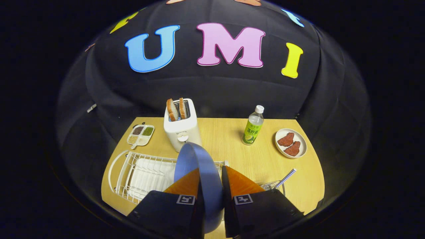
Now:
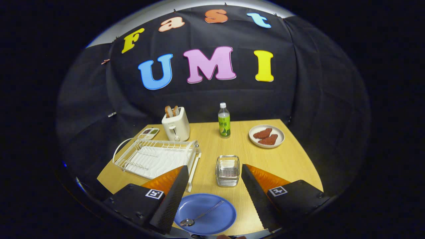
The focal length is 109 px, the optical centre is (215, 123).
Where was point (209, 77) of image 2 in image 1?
[229, 61]
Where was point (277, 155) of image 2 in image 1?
[300, 167]
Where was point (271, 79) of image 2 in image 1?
[295, 76]
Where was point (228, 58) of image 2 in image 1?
[258, 43]
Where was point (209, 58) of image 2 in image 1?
[234, 37]
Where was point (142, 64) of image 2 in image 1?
[132, 39]
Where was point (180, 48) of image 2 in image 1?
[193, 20]
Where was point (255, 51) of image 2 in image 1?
[287, 43]
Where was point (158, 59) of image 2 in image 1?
[157, 31]
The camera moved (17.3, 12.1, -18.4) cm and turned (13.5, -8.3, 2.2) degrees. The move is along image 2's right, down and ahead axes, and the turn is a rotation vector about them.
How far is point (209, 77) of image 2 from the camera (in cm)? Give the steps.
Match in image 1: (229, 61)
Lens distortion: too large to triangulate
Estimated depth ≈ 70.9 cm
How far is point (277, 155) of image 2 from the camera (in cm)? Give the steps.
Match in image 1: (300, 167)
Lens distortion: too large to triangulate
Estimated depth ≈ 41.4 cm
